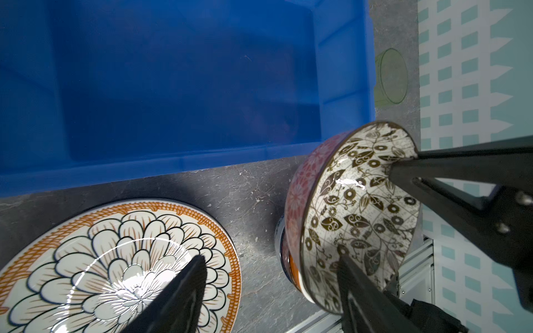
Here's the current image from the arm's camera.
Relative to the blue plastic bin near (143, 88), is the green cup near (386, 73) on the left or the right in the image? -> Right.
Which vertical image direction gets the gripper out of the way of the green cup near (386, 73)? -> Down.
As seen in this image, should the gripper go down or up to get clear of the blue plastic bin near (143, 88)? -> Down.
